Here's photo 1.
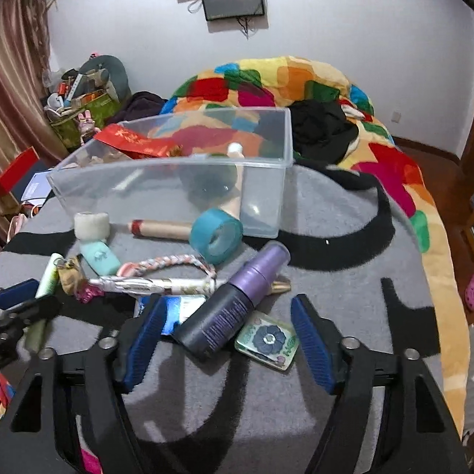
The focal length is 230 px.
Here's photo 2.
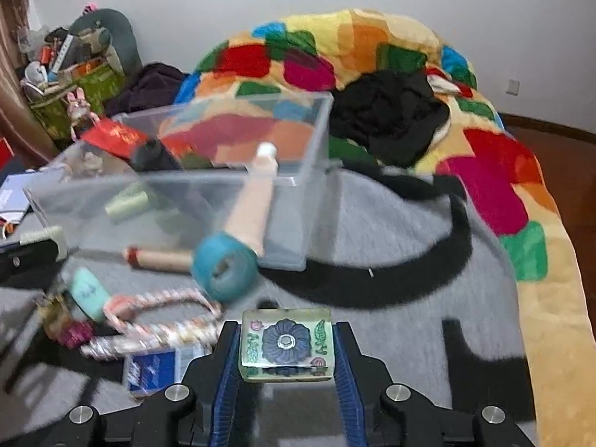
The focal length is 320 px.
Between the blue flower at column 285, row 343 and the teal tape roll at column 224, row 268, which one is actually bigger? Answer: the teal tape roll
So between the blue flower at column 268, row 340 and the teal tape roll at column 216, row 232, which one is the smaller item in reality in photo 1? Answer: the blue flower
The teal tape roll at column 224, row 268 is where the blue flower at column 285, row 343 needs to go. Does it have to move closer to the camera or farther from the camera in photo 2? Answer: farther
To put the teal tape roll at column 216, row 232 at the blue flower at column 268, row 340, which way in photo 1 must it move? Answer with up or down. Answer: down
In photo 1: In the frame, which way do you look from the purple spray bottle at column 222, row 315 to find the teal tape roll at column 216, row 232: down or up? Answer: up
